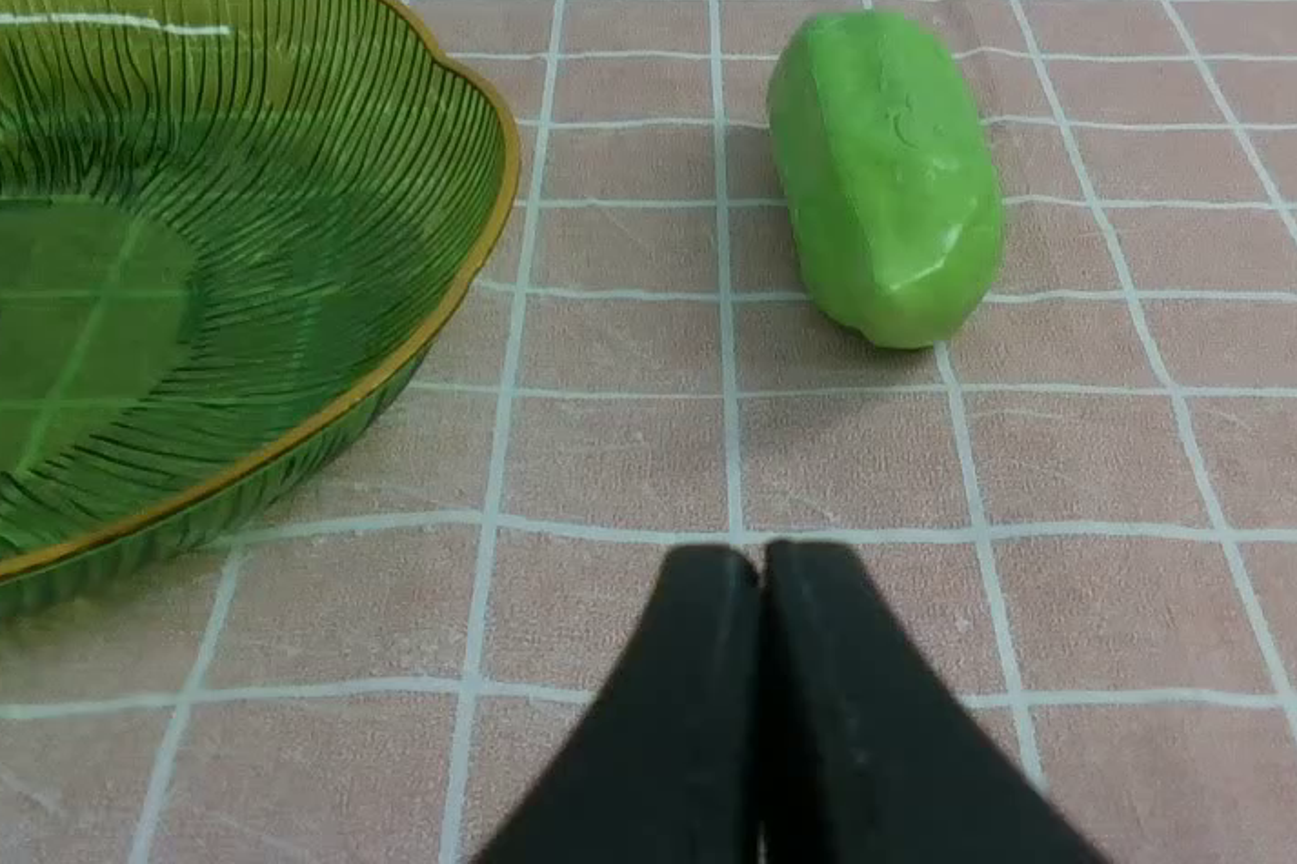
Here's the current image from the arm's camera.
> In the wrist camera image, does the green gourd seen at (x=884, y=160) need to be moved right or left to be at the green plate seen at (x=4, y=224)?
left
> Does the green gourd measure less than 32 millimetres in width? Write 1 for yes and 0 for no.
0
